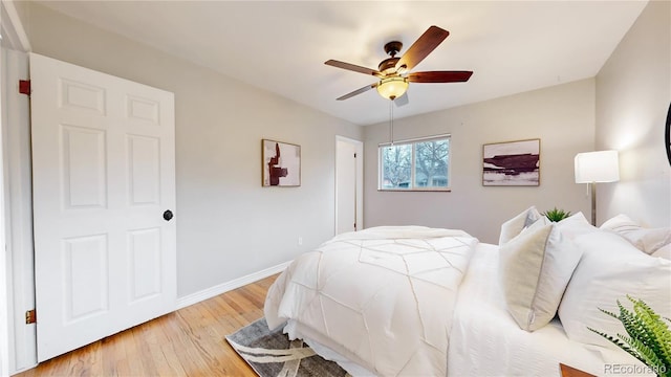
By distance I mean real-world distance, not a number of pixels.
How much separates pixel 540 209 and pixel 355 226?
281cm

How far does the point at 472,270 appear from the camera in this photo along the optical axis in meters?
1.52

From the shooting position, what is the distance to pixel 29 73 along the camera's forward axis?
5.01ft

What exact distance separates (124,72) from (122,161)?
2.47 feet

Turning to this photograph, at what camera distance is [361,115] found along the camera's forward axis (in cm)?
405

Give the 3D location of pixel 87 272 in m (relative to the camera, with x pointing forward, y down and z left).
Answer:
(1.73, 0.61, 1.79)

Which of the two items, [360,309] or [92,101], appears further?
[92,101]

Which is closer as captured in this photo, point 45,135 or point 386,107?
point 45,135

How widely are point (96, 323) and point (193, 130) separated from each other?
5.64 feet

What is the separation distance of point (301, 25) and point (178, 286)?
254 cm

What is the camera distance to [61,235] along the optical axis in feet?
5.35

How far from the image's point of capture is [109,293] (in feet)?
5.97

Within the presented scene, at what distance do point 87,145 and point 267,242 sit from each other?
1.93 meters

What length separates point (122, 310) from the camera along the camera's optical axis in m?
1.87

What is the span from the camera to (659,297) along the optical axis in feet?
2.48

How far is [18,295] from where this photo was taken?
1521 mm

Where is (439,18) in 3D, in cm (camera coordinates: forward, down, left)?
(172, -123, -75)

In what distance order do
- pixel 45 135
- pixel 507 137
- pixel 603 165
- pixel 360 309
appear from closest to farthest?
pixel 360 309
pixel 45 135
pixel 603 165
pixel 507 137

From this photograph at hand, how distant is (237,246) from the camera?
276 centimetres

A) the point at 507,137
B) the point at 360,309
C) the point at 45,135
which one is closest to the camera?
the point at 360,309

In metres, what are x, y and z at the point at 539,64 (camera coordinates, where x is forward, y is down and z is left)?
(2.37, -1.23, -2.01)

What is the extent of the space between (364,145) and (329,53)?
2.59 m

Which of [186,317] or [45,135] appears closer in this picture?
[45,135]
